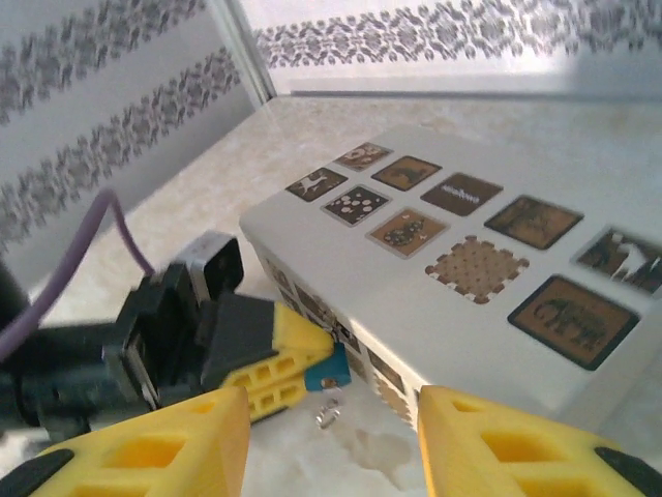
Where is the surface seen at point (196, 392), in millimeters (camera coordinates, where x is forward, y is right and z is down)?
(192, -64, 66)

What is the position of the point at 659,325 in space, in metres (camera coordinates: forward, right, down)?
(0.188, 0.153, 0.034)

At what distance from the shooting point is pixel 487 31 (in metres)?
0.497

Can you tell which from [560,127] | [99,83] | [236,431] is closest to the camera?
[236,431]

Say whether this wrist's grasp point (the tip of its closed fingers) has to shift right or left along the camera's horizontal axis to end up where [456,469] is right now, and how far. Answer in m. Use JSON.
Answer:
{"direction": "right", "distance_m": 0.021}

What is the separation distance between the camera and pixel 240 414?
0.085m

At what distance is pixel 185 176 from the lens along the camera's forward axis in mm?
639

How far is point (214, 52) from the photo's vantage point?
0.728 m

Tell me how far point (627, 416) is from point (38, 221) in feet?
2.322

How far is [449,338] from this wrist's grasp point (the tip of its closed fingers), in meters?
0.111

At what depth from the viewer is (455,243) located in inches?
9.24

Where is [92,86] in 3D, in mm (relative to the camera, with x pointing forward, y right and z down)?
(599, -355, -247)

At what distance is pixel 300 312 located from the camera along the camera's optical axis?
30.9 cm

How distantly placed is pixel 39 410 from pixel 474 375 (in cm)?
20.8

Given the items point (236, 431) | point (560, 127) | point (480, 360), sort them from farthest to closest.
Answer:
1. point (560, 127)
2. point (480, 360)
3. point (236, 431)

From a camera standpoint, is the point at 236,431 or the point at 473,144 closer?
the point at 236,431

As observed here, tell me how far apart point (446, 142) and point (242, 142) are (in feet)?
1.388

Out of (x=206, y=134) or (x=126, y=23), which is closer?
(x=126, y=23)

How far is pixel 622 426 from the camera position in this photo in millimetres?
224

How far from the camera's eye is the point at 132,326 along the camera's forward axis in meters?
0.184

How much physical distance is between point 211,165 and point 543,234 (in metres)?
0.529

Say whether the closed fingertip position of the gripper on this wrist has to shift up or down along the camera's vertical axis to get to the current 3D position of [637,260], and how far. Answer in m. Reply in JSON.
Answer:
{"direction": "up", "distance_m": 0.032}

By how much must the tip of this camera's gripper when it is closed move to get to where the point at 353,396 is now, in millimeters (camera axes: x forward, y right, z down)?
(195, 15, 66)

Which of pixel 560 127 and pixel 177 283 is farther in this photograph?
pixel 560 127

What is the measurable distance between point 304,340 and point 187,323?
0.066m

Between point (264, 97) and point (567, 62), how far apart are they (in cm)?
53.6

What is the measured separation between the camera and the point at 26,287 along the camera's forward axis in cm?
59.4
